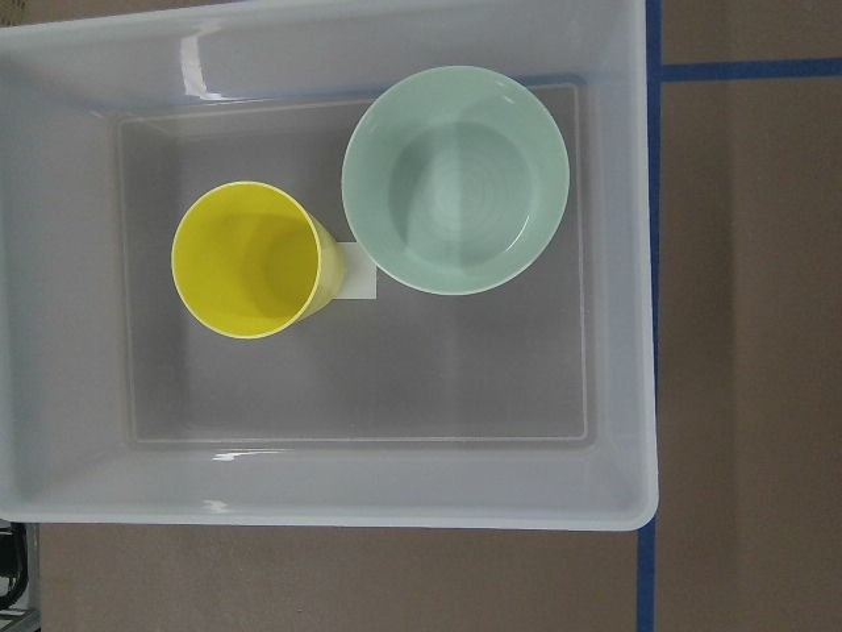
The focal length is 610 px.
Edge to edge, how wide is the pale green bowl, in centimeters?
11.9cm
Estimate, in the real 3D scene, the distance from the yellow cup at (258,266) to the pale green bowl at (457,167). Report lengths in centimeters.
13.3cm
